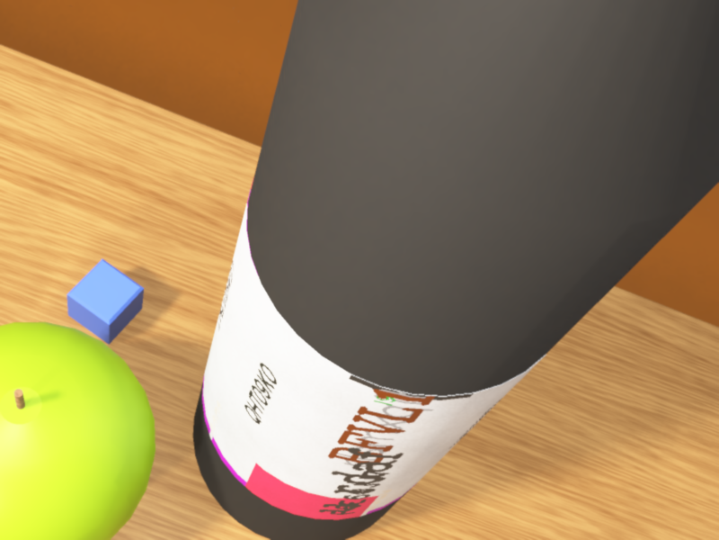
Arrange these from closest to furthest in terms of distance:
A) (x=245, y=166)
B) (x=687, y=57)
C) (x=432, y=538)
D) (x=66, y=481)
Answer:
(x=687, y=57)
(x=66, y=481)
(x=432, y=538)
(x=245, y=166)

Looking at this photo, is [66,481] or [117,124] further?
[117,124]

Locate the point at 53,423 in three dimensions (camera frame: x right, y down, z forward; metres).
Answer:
(-0.090, 0.045, 0.279)

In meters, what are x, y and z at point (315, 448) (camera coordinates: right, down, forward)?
(-0.012, 0.050, 0.263)

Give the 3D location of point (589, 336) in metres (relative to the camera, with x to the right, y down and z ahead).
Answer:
(0.104, 0.030, 0.427)

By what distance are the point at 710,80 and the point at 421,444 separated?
13.6cm

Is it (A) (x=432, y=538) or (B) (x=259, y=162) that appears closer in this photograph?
(B) (x=259, y=162)

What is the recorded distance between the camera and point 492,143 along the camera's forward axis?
0.486 ft

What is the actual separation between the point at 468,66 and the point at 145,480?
0.208 metres

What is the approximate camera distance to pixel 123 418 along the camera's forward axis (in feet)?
0.965

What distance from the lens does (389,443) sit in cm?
25.0

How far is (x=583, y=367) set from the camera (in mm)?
419

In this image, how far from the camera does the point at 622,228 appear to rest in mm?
159

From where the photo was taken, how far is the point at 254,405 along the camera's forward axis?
267 millimetres

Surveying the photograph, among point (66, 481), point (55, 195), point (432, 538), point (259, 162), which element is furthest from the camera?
point (55, 195)

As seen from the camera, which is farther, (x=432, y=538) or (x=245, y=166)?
(x=245, y=166)

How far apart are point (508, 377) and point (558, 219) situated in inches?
3.02

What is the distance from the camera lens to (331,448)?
0.259 meters

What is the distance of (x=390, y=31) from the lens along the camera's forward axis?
0.150m

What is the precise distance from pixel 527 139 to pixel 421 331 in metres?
0.058

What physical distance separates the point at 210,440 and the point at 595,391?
0.587 ft

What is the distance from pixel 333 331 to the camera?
0.208m

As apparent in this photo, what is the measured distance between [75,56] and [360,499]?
114.4 cm
